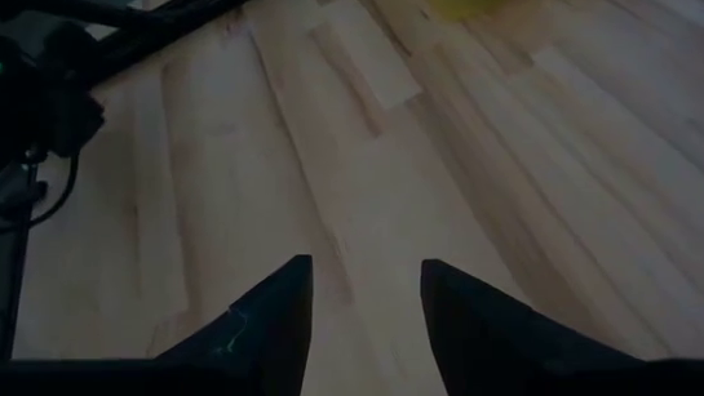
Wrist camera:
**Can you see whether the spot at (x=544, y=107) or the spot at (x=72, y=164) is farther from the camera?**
the spot at (x=72, y=164)

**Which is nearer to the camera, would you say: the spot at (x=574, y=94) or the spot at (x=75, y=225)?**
the spot at (x=574, y=94)

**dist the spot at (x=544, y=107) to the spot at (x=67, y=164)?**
54.7 cm

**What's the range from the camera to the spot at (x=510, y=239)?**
31.0 cm

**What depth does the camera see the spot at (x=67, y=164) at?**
51.6 cm

